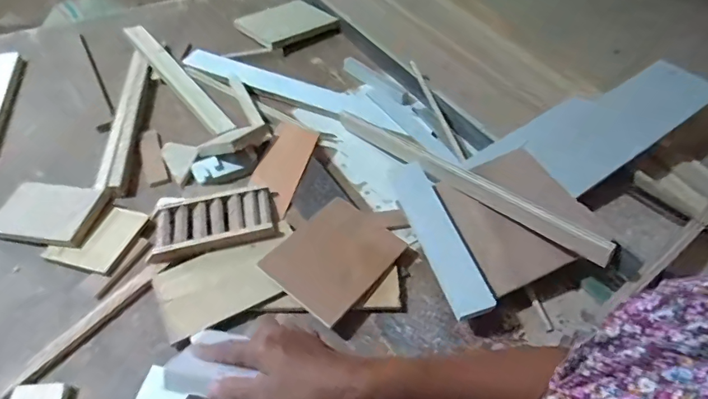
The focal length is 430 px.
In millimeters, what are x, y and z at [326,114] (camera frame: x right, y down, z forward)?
(-53, -166, 843)

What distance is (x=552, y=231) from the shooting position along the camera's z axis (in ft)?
1.841

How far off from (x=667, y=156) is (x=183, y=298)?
84.7cm

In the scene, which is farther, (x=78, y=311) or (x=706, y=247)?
(x=706, y=247)

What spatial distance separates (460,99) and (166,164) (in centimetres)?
59.4

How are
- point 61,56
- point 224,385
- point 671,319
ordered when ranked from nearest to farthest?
point 671,319, point 224,385, point 61,56

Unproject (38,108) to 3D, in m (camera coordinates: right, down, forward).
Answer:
(-0.618, -0.179, 0.851)

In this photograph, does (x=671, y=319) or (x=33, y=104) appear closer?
(x=671, y=319)

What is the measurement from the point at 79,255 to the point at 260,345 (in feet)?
1.316

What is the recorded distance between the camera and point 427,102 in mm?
856

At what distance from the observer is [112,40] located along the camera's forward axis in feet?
3.294

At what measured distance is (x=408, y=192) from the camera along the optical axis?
0.671 meters

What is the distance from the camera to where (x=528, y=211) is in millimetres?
572

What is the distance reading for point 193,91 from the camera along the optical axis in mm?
844

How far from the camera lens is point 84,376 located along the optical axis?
514 millimetres

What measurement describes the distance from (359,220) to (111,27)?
867mm

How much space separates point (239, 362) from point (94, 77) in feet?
2.654

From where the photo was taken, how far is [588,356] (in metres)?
0.324

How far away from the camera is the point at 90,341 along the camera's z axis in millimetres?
543

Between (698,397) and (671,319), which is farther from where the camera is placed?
(671,319)

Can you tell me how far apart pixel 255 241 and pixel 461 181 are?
0.313m

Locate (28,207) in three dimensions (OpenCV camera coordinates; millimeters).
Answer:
(-487, 11, 650)

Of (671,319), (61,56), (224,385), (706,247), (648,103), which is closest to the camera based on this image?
(671,319)
